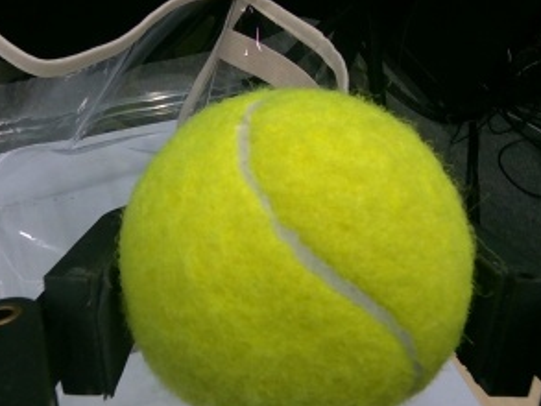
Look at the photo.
Tell me the distance between the camera and the spot at (x=514, y=349).
[1] 0.07 m
[2] 0.04 m
1
how far away is the spot at (x=340, y=21) from the spot at (x=348, y=316)
[1] 0.38 m
[2] 1.50 m
[3] 0.19 m
[4] 0.76 m
2
The spot at (x=464, y=128) further away than the spot at (x=480, y=309)?
[1] No
[2] Yes
2
Where along the depth axis is the spot at (x=69, y=279), counting from the camera?
[1] 0.10 m
[2] 0.06 m
2
distance the spot at (x=69, y=279) and the spot at (x=514, y=349)
[1] 0.02 m
[2] 0.04 m
[3] 0.01 m
[4] 0.08 m
4
Compare the depth of the spot at (x=12, y=207) and the spot at (x=340, y=21); which is closer to the camera?
[1] the spot at (x=12, y=207)
[2] the spot at (x=340, y=21)
1
From this vantage point, how far off is the spot at (x=348, y=316)?
[1] 0.02 m
[2] 0.03 m
[3] 0.05 m
[4] 0.01 m
3
